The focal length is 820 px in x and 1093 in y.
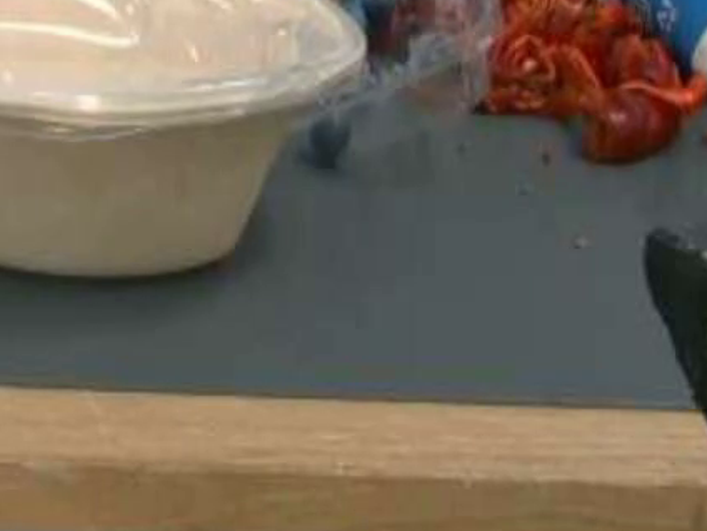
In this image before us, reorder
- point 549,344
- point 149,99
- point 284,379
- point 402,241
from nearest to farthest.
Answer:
1. point 149,99
2. point 284,379
3. point 549,344
4. point 402,241

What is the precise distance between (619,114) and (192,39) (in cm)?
20.7

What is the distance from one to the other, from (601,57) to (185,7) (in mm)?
233

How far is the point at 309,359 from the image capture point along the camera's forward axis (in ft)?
0.884

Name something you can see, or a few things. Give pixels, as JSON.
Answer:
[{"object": "dish", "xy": [67, 92]}]

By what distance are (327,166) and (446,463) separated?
15.7cm

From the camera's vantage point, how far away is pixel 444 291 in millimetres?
309

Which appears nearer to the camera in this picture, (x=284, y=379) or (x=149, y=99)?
(x=149, y=99)

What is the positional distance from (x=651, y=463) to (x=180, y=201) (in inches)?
6.08

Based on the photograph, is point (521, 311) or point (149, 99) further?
point (521, 311)

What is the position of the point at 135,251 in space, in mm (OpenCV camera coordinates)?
(-75, -4, 271)

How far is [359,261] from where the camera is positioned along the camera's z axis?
31.8 cm

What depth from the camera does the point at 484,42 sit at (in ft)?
1.136

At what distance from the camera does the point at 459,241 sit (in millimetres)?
338

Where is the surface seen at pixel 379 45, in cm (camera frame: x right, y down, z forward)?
(1.3, -9.3, 46.2)

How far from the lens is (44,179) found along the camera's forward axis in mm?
243

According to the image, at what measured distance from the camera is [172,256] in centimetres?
28.0

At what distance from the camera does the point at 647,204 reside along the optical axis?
383 mm
